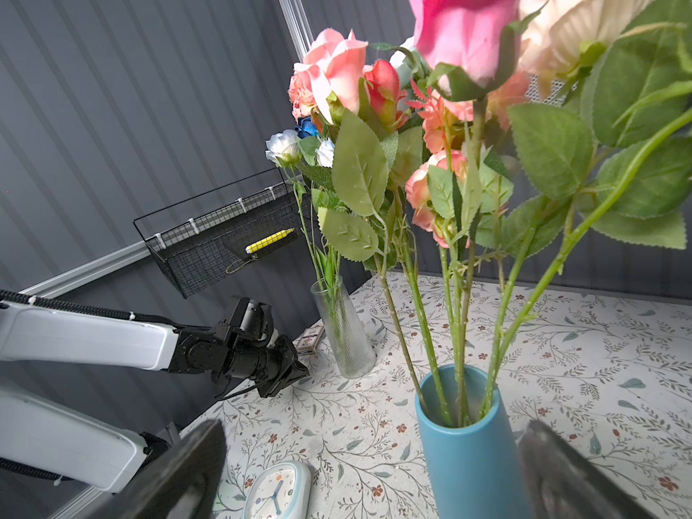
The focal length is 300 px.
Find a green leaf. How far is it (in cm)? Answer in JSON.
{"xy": [552, 136], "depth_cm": 14.3}
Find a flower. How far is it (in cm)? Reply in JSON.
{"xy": [282, 145], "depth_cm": 60.0}
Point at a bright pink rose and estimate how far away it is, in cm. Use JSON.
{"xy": [459, 27], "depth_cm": 13.4}
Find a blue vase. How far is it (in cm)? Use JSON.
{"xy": [471, 456], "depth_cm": 23.1}
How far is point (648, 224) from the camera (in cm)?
15.8
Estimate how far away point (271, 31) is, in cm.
83.1
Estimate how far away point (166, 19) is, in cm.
67.4
